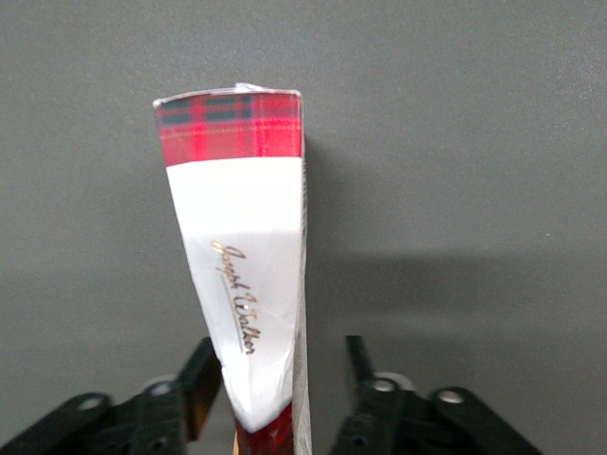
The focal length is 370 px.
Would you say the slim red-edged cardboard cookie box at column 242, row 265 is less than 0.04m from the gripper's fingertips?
No
